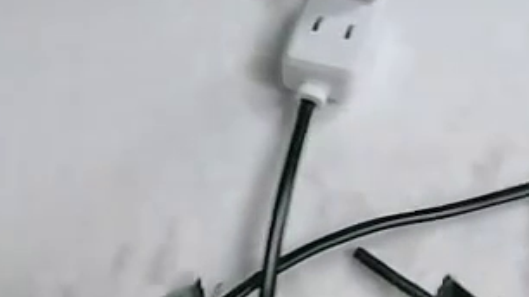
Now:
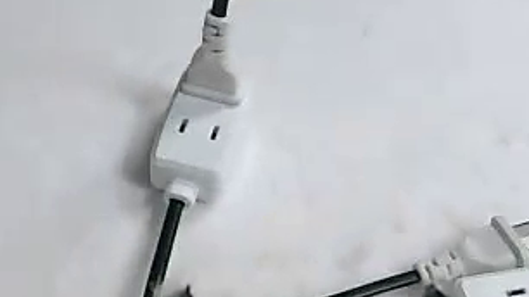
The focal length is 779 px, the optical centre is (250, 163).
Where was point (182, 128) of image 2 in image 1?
[315, 27]
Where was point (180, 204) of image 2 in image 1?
[311, 105]
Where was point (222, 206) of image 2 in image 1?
[354, 106]
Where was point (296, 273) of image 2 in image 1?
[428, 177]
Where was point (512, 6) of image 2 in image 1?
out of view
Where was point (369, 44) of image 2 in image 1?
out of view
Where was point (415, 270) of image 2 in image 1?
out of view
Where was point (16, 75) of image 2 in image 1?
out of view
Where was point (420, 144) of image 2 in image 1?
out of view
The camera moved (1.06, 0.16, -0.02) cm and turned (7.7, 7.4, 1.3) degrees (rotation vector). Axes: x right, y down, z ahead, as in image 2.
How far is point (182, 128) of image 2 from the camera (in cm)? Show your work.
Same point in image 1: (315, 27)
Lens distortion: small
Corrected for the turn = (315, 27) rotated by (-7.7, -7.4, -1.3) degrees = (212, 133)
Parallax in x = 212 - 182 = 30 px
Pixels from centre = 212 - 250 = -38 px
Depth = (focal length * move right - pixels from centre * move ahead) / parallax = (779 * 1.06 - (-38) * (-0.02)) / 30 = (825.74 - 0.76) / 30 = 824.98 / 30 = 27.5 cm
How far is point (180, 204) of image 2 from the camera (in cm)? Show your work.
Same point in image 1: (311, 105)
Lens distortion: small
Corrected for the turn = (311, 105) rotated by (-7.7, -7.4, -1.3) degrees = (210, 210)
Parallax in x = 210 - 180 = 30 px
Pixels from centre = 210 - 250 = -40 px
Depth = (focal length * move right - pixels from centre * move ahead) / parallax = (779 * 1.06 - (-40) * (-0.02)) / 30 = (825.74 - 0.8) / 30 = 824.94 / 30 = 27.5 cm
